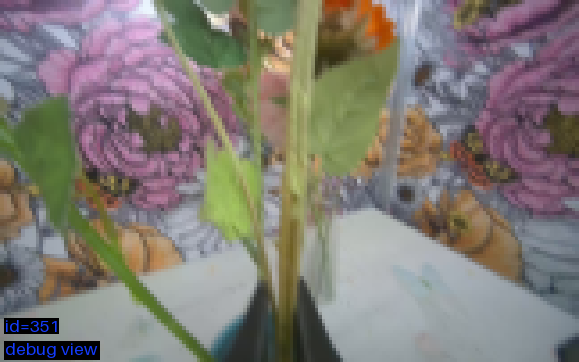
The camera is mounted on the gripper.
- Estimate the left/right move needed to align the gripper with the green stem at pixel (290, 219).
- Right 3 mm.
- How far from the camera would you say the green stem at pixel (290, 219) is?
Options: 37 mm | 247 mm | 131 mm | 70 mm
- 70 mm
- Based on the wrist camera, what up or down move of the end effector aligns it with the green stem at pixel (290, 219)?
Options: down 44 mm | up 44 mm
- up 44 mm
